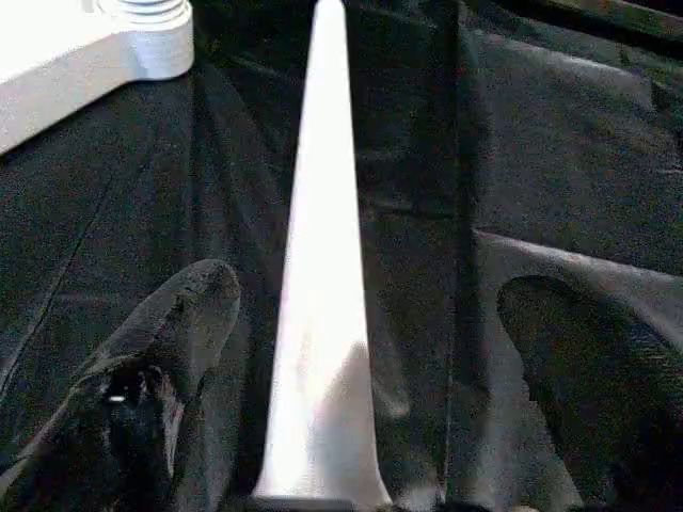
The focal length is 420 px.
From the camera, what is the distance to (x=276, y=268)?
0.211 metres

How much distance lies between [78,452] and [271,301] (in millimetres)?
155

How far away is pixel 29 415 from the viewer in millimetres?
159

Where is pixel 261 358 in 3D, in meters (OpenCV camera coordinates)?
(-0.035, 0.045, 0.184)

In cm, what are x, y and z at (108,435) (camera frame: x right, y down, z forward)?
(-2.7, 2.1, 4.8)

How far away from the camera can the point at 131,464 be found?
51mm

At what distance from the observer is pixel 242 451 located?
163 millimetres

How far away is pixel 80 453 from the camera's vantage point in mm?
46

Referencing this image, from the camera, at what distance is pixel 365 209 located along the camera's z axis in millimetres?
240

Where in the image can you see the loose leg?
[319, 267]

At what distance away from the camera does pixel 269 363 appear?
0.604 feet

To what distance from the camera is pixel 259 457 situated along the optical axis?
0.163 m
